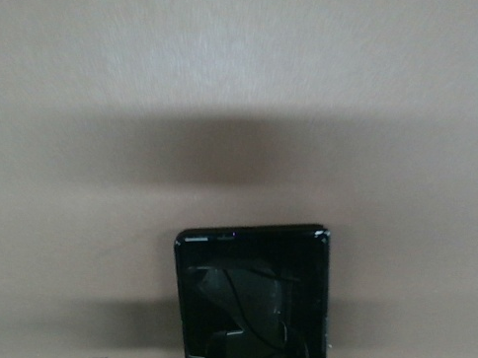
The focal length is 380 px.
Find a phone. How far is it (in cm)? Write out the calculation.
Location: (252, 281)
Opposite edges: (184, 345), (326, 345)
Apparent span = 326 - 184 = 142 px
Real span ≈ 6.9 cm
Depth = focal length · real span / apparent span = 380 · 6.9 / 142 = 18.5 cm
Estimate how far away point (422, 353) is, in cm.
20.4
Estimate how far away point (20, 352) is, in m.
0.199
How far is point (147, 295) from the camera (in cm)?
19.1
